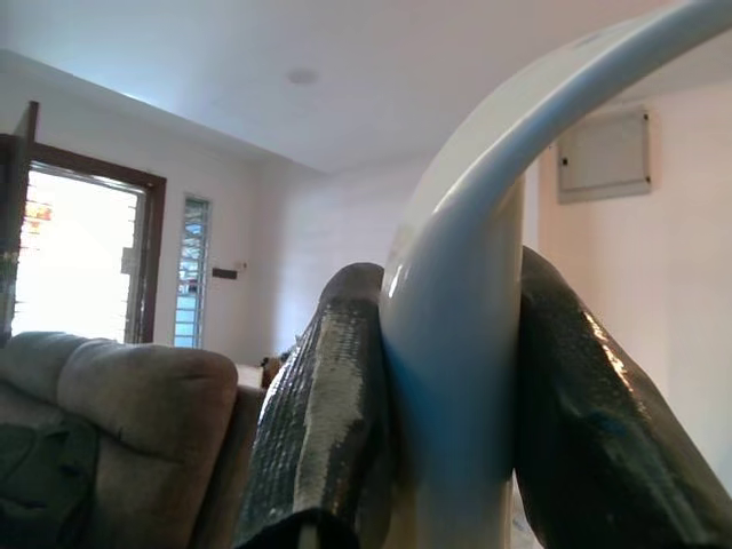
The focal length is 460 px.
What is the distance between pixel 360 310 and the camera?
70 millimetres

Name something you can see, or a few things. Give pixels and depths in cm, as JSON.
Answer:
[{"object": "white handle", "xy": [458, 390], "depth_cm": 6.7}]

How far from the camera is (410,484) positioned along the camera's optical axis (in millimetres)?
73

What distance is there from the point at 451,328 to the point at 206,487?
3.284 ft

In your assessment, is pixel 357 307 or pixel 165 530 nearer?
pixel 357 307

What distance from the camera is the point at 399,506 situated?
74mm

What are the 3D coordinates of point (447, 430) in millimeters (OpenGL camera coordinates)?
(12, -24, -68)

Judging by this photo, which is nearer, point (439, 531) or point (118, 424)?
point (439, 531)

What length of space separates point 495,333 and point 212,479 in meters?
1.001

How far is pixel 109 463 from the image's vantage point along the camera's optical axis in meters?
0.911

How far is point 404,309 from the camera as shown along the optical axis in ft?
0.214

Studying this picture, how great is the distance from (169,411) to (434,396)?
0.969 meters

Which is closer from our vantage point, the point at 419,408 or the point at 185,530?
the point at 419,408

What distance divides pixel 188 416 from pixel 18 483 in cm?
32.2

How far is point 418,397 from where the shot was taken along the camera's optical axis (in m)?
0.067

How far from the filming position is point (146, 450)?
899mm

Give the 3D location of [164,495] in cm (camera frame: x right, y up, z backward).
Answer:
(-38.3, -42.7, -85.9)

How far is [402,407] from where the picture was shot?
0.069 meters
